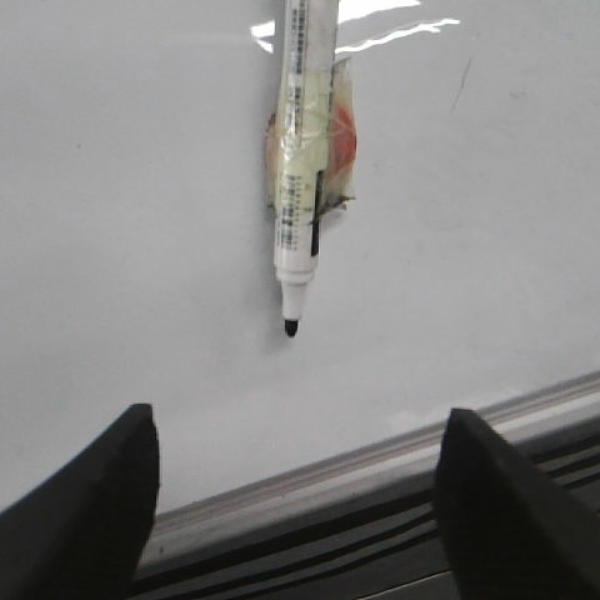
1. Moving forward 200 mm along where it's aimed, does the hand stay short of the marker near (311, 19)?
No
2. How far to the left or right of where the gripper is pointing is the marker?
Right: 5 mm
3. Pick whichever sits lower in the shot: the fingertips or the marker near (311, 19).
The fingertips
